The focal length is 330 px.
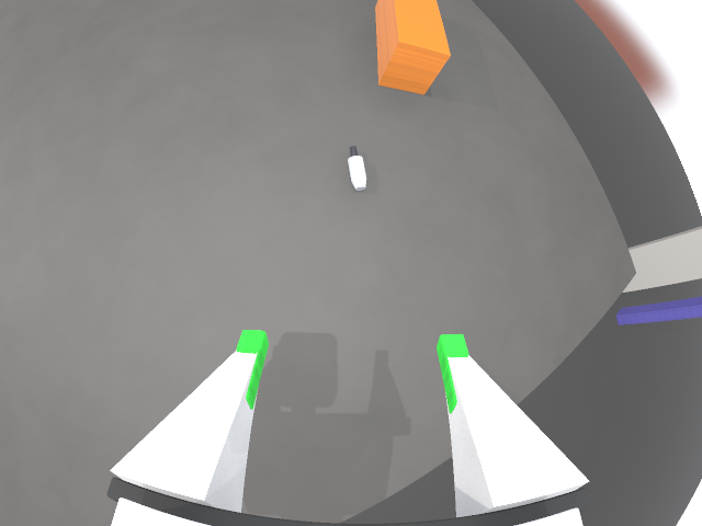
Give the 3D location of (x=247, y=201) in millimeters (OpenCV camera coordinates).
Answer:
(-72, -43, 217)

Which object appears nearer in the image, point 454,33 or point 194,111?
point 194,111

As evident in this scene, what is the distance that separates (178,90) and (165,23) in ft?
0.354

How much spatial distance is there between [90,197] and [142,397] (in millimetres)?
153

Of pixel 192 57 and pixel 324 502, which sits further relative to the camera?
pixel 192 57

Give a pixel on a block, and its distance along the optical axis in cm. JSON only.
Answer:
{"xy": [409, 44], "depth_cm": 20.9}

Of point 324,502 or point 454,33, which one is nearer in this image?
point 324,502

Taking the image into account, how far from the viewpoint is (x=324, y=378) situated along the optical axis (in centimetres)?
20.7

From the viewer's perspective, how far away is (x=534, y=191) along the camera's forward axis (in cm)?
27.9

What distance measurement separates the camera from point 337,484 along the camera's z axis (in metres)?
0.193

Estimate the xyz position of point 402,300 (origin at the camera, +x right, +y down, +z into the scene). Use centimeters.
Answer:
(3.6, 2.7, 22.8)

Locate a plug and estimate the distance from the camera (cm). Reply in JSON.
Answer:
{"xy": [357, 170], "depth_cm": 22.7}

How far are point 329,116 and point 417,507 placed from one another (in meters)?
1.433

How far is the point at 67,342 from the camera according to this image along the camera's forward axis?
0.168 m

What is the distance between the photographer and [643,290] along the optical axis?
1.624m

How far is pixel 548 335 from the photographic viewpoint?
0.831ft

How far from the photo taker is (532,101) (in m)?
0.310

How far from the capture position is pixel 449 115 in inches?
10.71

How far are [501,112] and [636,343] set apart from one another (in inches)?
88.12
